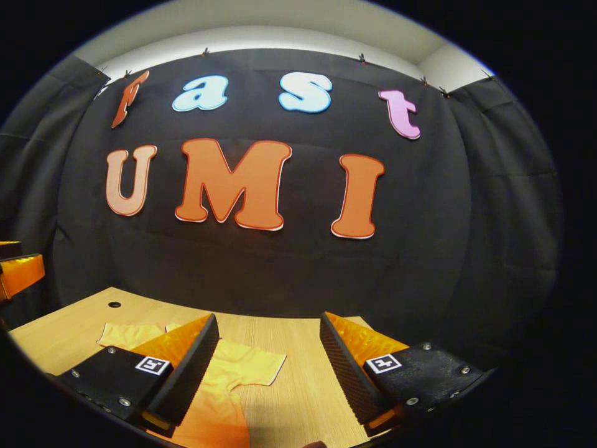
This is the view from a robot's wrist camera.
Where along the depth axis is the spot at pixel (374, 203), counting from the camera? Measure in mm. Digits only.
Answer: 670
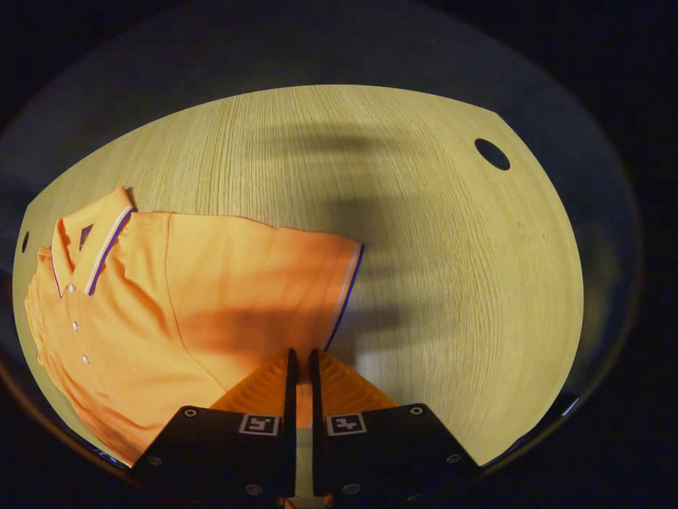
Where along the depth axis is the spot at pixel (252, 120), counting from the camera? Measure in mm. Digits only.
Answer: 187
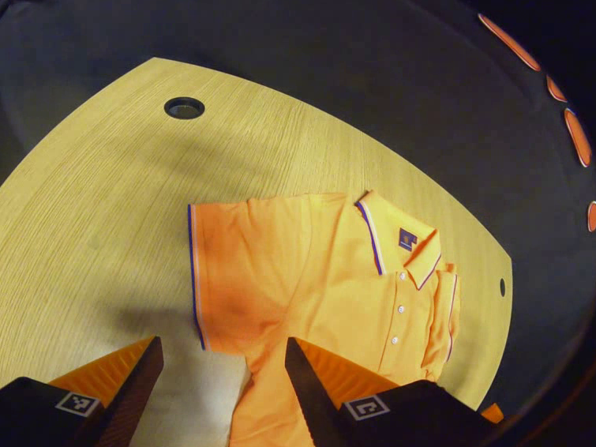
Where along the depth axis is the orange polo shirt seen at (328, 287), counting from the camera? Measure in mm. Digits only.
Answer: 252
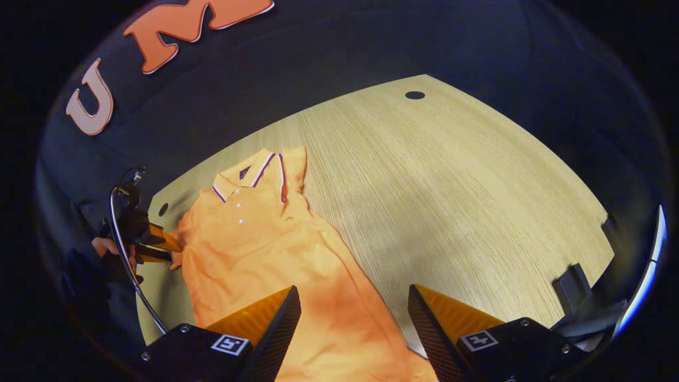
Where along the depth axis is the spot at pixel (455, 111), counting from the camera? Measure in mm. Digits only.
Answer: 412
